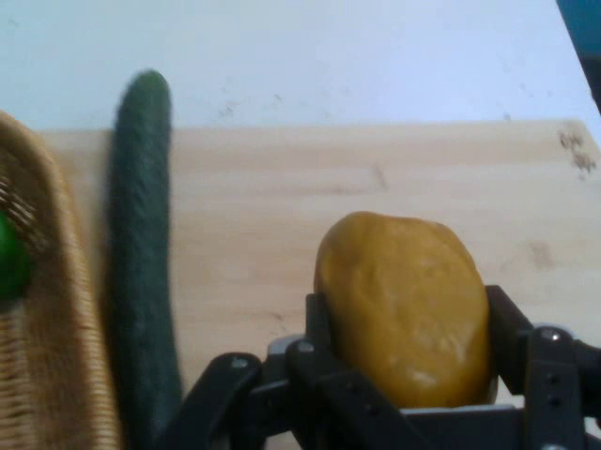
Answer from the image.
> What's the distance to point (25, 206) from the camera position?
About 31.9 cm
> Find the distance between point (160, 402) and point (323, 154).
About 21.3 cm
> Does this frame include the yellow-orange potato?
Yep
